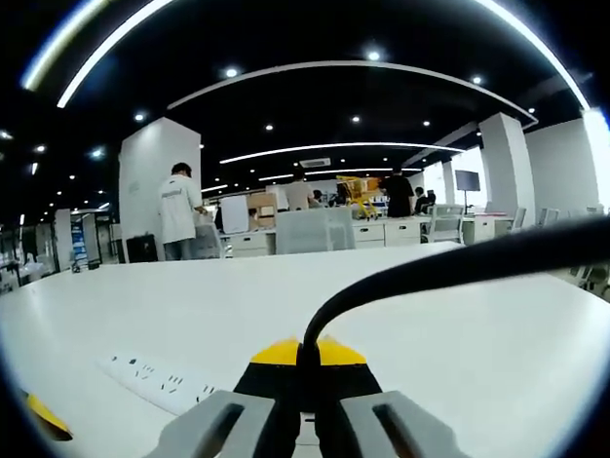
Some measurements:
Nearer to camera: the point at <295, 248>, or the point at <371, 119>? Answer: The point at <295, 248> is in front.
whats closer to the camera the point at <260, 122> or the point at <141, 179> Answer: The point at <141, 179> is closer.
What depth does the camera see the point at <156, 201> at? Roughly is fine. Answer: I'd estimate 7 ft.
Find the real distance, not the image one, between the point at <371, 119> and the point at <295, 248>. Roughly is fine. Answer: That's roughly 12 ft.
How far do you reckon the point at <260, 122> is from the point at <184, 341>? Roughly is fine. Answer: 14 ft or so.
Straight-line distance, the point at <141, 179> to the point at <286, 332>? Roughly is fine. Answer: 10 ft or so.
